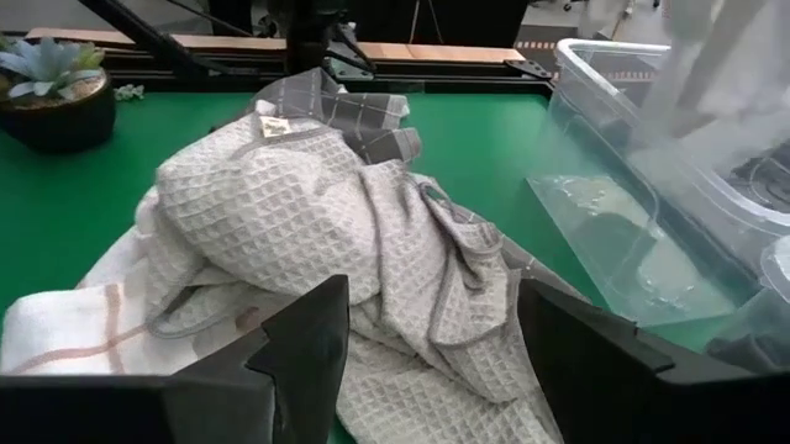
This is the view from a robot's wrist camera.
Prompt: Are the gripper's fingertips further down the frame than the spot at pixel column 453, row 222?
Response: Yes.

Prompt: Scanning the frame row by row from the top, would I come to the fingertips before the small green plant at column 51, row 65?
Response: No.

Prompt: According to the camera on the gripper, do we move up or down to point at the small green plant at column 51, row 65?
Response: In the gripper's camera frame, the direction toward the small green plant at column 51, row 65 is up.

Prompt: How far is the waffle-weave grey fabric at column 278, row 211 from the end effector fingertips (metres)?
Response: The separation between the fingertips and the waffle-weave grey fabric measures 0.128m.

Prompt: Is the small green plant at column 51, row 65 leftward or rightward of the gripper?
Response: With respect to the fingers, the small green plant at column 51, row 65 is located on the left.

